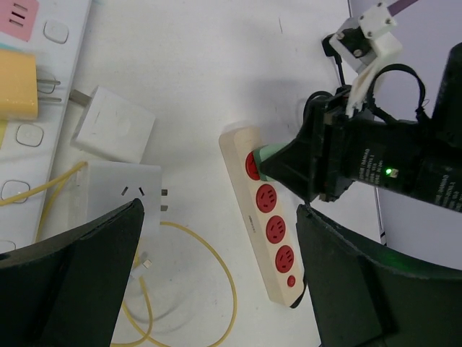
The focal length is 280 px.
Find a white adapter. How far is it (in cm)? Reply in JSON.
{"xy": [114, 126], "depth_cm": 24.2}
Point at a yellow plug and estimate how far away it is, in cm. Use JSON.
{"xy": [19, 99], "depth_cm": 17.8}
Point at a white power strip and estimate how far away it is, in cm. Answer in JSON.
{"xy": [260, 207], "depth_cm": 35.3}
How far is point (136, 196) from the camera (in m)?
0.224
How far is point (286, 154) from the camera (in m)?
0.296
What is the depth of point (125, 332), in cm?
27.2
